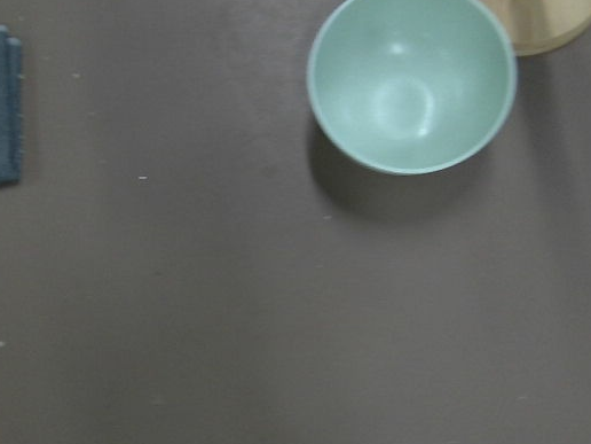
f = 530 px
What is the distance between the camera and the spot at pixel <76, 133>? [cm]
41.3

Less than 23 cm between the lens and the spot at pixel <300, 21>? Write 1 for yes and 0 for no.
0

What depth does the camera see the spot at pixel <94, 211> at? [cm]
40.2

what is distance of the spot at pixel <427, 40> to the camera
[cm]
39.3

